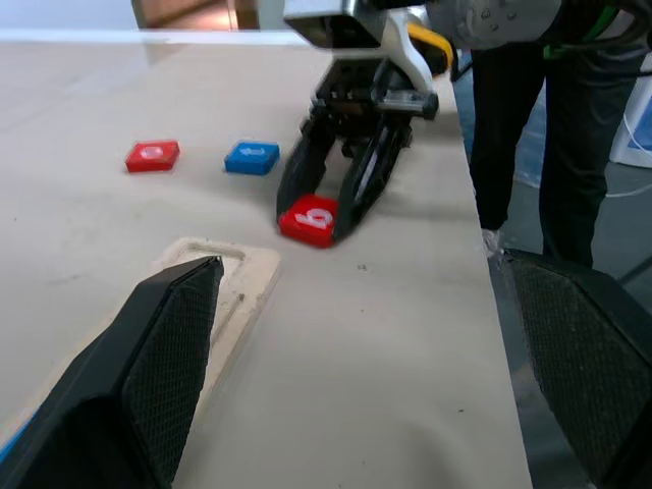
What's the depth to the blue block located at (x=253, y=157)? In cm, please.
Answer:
28 centimeters
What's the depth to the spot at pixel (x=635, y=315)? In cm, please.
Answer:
7 centimeters
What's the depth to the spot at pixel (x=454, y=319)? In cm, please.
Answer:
17 centimeters
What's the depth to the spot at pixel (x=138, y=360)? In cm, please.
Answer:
6 centimeters
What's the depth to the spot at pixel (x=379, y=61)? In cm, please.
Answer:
23 centimeters
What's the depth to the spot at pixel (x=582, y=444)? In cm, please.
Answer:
7 centimeters
